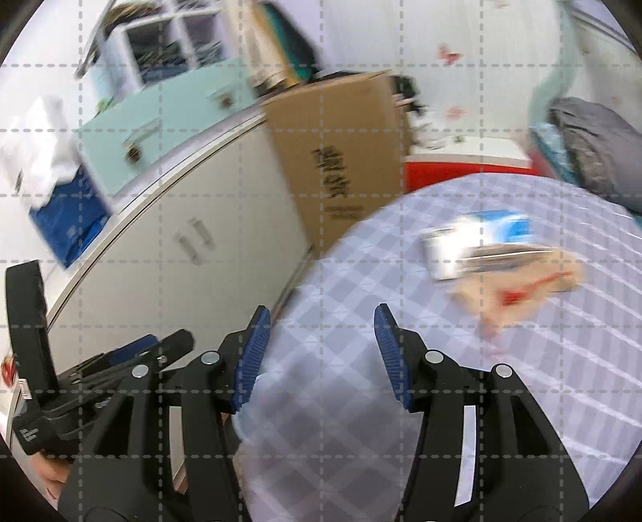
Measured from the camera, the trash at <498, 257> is 17.8 centimetres away.
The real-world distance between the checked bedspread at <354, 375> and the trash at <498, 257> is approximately 15.7 centimetres.
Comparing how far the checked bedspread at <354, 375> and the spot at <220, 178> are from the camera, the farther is the spot at <220, 178>.
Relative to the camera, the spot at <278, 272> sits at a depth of 107.5 centimetres.
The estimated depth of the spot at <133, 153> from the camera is 51.8 centimetres.
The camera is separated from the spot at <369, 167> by 84.9 centimetres.
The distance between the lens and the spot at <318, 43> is 104.5 centimetres.
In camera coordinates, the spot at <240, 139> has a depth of 79.1 centimetres.
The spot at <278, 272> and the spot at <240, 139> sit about 57.8 centimetres from each other.
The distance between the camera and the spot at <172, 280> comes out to 61.7 centimetres.
